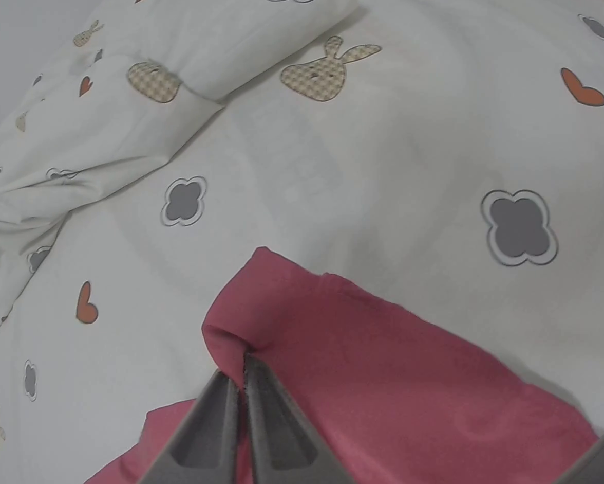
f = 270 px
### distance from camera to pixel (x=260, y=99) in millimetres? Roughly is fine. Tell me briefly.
207 mm.

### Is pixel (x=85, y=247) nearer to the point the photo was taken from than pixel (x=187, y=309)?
no

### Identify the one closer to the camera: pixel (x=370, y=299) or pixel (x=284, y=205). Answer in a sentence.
Pixel (x=370, y=299) is nearer the lens.

